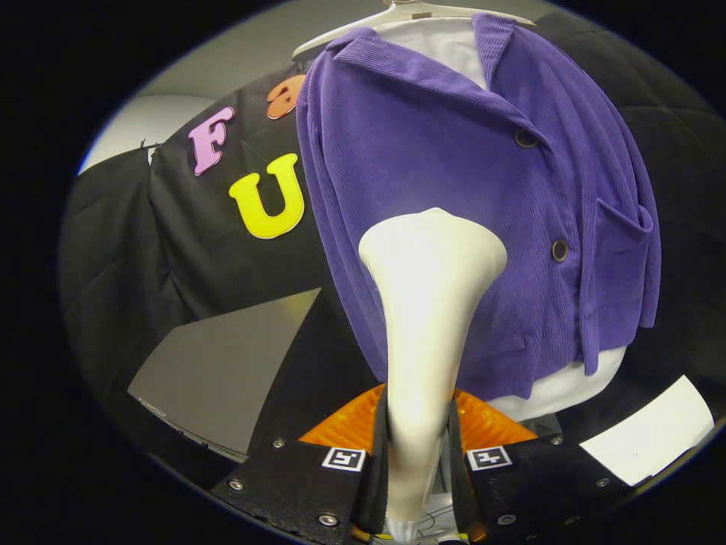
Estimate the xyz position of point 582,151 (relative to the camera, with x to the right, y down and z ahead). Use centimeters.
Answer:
(19.1, -13.7, 13.2)

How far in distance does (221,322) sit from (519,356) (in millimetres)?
507

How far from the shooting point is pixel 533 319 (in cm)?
20.6

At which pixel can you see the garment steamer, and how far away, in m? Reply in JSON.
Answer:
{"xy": [427, 303], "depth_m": 0.122}

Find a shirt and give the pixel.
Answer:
(446, 42)

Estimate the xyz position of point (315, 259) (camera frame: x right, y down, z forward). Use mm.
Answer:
(-171, -54, 880)

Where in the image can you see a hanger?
[408, 15]

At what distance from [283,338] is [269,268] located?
689 mm

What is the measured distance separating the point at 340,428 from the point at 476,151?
25.2 centimetres

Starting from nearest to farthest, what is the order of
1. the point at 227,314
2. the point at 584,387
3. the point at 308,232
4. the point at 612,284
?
the point at 612,284 < the point at 584,387 < the point at 227,314 < the point at 308,232

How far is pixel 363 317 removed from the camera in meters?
0.292

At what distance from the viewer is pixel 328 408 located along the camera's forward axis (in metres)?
0.273

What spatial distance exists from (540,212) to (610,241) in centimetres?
8.9

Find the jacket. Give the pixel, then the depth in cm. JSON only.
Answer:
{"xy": [469, 197], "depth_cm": 20.4}

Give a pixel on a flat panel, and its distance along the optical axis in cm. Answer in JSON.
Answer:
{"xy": [227, 370], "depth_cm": 26.4}

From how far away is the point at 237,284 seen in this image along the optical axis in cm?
94.3

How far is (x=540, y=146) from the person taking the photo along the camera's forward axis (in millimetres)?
151

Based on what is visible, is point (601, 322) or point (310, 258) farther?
point (310, 258)

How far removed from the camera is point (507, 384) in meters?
0.247

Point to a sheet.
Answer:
[650,439]

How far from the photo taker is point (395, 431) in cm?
10.2

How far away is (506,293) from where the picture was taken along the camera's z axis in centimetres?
21.8

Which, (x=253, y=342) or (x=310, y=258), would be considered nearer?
(x=253, y=342)
